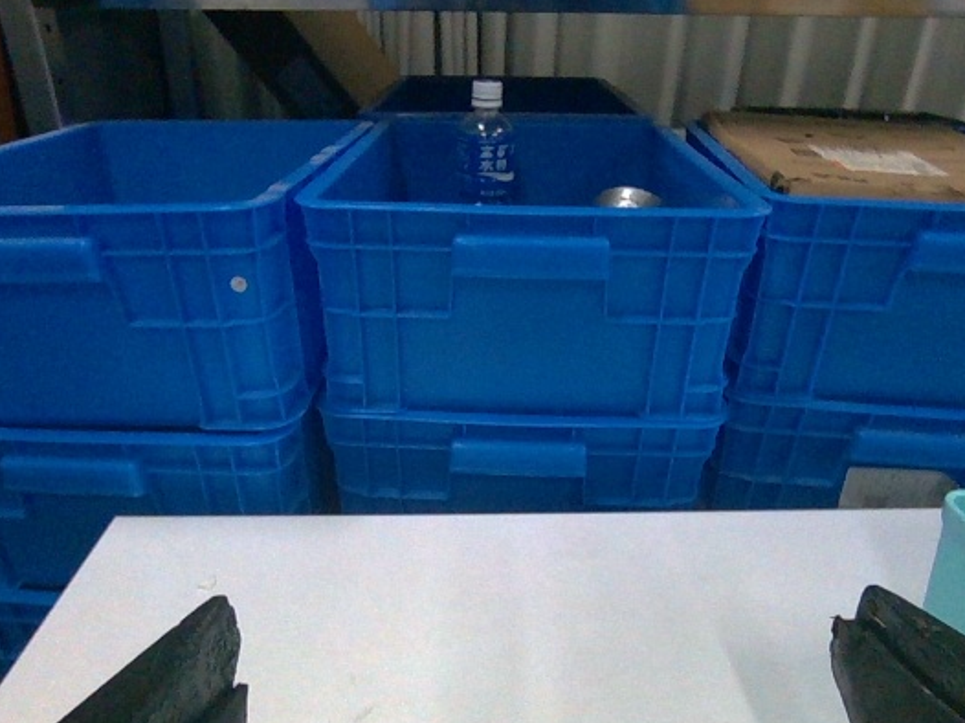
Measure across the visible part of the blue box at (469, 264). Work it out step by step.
Real size ≈ 29.0 cm
Edge pixels: (319, 262), (744, 269)
Apparent size = √((744 - 319)² + (269 - 262)²) = 425 px
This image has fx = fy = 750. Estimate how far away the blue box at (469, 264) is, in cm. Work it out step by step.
Depth = focal length · real size / apparent size = 750 · 29.0 / 425 = 51.2 cm
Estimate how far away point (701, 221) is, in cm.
48.2
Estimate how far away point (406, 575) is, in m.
0.488
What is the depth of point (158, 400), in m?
0.520
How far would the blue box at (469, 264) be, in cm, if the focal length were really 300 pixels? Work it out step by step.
Depth = focal length · real size / apparent size = 300 · 29.0 / 425 = 20.5 cm
